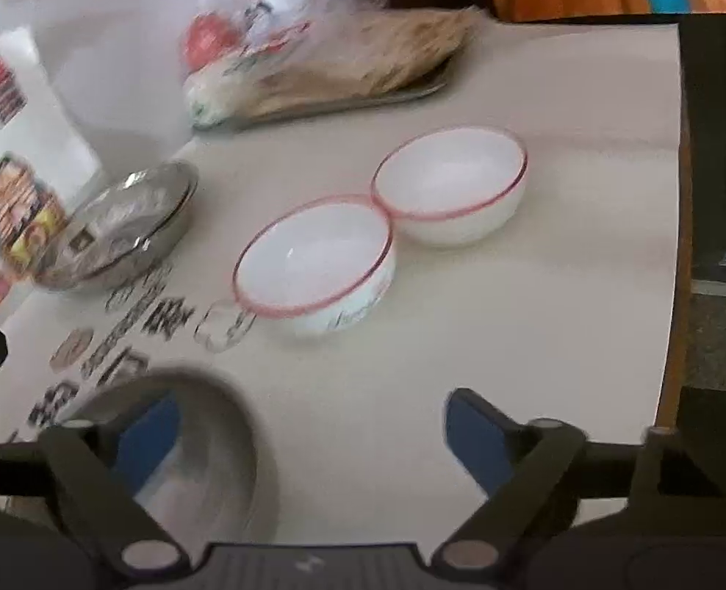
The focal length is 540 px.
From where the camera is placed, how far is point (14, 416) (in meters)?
0.319

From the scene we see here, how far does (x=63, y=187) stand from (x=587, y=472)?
51.6cm

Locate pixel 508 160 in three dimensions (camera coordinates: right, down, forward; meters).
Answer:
(0.084, -0.075, 0.295)

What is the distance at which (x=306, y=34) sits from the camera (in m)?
0.483

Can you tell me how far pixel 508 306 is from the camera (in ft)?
0.849

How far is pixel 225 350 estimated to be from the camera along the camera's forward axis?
0.303m

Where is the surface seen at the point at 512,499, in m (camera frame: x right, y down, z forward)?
(0.021, 0.029, 0.070)

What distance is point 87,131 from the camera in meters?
0.484

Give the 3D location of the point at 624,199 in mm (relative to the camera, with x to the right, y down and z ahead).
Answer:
(148, -51, 278)

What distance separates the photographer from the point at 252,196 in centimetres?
42.7

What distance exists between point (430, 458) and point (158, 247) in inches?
10.75

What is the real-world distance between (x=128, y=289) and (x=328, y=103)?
24.8 cm

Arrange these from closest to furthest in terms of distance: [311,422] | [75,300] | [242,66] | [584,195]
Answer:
[311,422]
[584,195]
[75,300]
[242,66]

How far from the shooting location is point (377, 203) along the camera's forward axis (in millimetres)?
294

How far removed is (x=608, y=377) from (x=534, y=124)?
21.9 cm

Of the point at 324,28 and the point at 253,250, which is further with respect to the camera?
the point at 324,28

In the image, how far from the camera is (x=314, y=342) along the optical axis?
0.286 m

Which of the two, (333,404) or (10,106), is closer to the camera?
(333,404)

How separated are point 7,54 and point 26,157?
0.103m

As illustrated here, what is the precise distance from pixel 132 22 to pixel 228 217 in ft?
0.960

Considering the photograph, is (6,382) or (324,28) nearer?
(6,382)

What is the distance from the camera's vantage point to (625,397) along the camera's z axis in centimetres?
20.2

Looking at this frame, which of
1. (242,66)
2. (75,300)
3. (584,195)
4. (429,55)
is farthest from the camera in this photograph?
(242,66)
